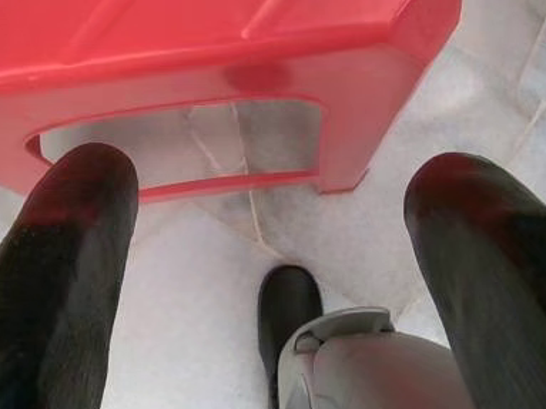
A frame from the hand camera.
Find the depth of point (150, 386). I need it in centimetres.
Looks like 64.0 cm.
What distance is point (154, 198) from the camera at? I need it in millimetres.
About 529 mm from the camera.
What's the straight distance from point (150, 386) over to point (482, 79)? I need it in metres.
Roughly 0.503 m.
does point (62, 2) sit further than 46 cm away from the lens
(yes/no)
no
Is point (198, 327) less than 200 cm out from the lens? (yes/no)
yes
